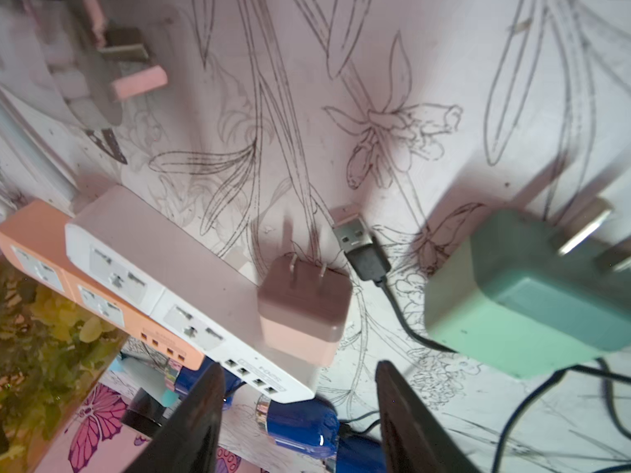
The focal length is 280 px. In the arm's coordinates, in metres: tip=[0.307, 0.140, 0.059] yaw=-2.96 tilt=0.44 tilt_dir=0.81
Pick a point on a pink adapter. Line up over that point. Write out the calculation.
Pink adapter: at (301, 312)
Where the gripper would land: (341, 260)
Offset right in the image ~ -0.011 m
Offset up in the image ~ -0.008 m
Image right, in the arm's axes = (cos(yaw), sin(yaw)) = (cos(-2.96), sin(-2.96)) = (-0.984, -0.181)
Image up, in the arm's axes = (-sin(yaw), cos(yaw)) = (0.181, -0.984)
Move = offset right * image right + offset up * image up = -0.011 * (-0.984, -0.181) + (-0.008) * (0.181, -0.984) = (0.009, 0.010) m
New position = tip + move = (0.307, 0.140) + (0.009, 0.010) = (0.316, 0.150) m
Distance to move = sqrt(0.009**2 + 0.010**2) = 0.013 m
Already lined up (within 0.02 m)? 0.013 < 0.02, so yes
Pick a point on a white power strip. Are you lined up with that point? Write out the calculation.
White power strip: at (167, 286)
Where the gripper would land: (341, 260)
Offset right in the image ~ -0.081 m
Offset up in the image ~ -0.017 m
Image right, in the arm's axes = (cos(yaw), sin(yaw)) = (cos(-2.96), sin(-2.96)) = (-0.984, -0.181)
Image up, in the arm's axes = (-sin(yaw), cos(yaw)) = (0.181, -0.984)
Move = offset right * image right + offset up * image up = -0.081 * (-0.984, -0.181) + (-0.017) * (0.181, -0.984) = (0.077, 0.031) m
New position = tip + move = (0.307, 0.140) + (0.077, 0.031) = (0.384, 0.171) m
Distance to move = sqrt(0.077**2 + 0.031**2) = 0.083 m
Lined up (within 0.02 m)? 0.083 >= 0.02, so no
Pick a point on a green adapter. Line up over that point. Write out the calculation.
Green adapter: at (532, 295)
Where the gripper would land: (341, 260)
Offset right in the image ~ 0.056 m
Offset up in the image ~ 0.038 m, after correcting for the viewing angle (in raw pixels, the point is below the landing spot)
Image right, in the arm's axes = (cos(yaw), sin(yaw)) = (cos(-2.96), sin(-2.96)) = (-0.984, -0.181)
Image up, in the arm's axes = (-sin(yaw), cos(yaw)) = (0.181, -0.984)
Move = offset right * image right + offset up * image up = 0.056 * (-0.984, -0.181) + 0.038 * (0.181, -0.984) = (-0.048, -0.048) m
New position = tip + move = (0.307, 0.140) + (-0.048, -0.048) = (0.259, 0.092) m
Distance to move = sqrt((-0.048)**2 + (-0.048)**2) = 0.068 m
Already lined up (within 0.02 m)? 0.068 >= 0.02, so no
